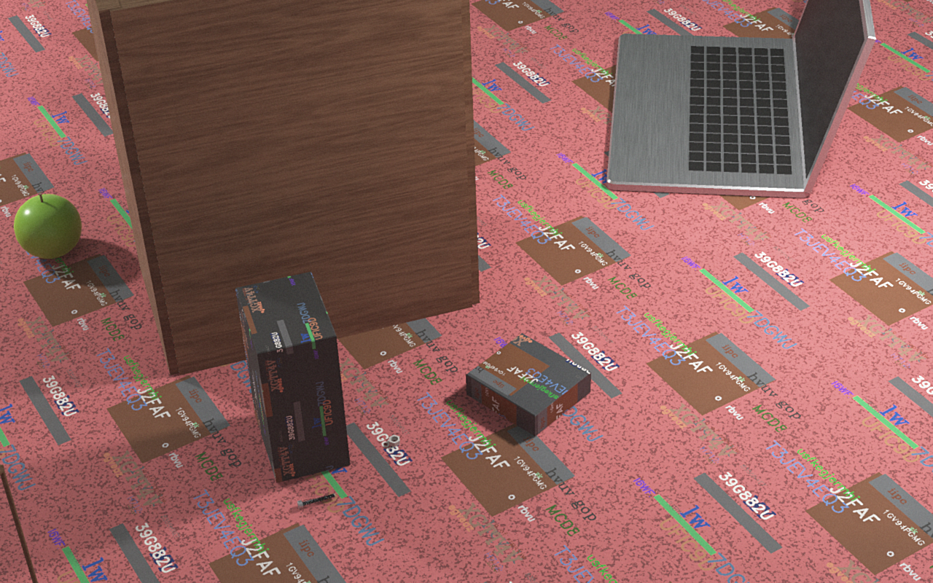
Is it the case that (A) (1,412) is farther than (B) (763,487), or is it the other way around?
(A) (1,412)

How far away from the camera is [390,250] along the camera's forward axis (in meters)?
1.552

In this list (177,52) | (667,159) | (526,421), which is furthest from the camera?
(667,159)

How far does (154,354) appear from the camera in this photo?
1.588 meters

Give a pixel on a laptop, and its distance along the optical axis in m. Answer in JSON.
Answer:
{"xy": [736, 106], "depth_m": 1.876}

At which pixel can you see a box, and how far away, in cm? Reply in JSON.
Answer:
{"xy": [528, 384], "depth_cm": 149.8}

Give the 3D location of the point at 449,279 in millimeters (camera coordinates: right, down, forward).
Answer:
(-17, -12, 1597)

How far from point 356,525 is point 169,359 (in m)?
0.275

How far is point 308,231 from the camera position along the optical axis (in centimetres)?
150.8

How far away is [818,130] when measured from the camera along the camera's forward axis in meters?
1.740

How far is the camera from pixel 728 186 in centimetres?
175.5

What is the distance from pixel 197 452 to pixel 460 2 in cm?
46.8

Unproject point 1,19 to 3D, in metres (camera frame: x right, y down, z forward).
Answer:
(-0.603, -0.353, 2.112)

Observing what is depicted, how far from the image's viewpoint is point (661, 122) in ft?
6.083

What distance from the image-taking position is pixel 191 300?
151.4cm

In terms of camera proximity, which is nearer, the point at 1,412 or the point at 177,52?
the point at 177,52

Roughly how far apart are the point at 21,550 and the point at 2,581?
1.38 inches

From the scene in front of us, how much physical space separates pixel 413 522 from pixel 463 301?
0.290m

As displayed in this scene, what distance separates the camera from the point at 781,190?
1.748 meters
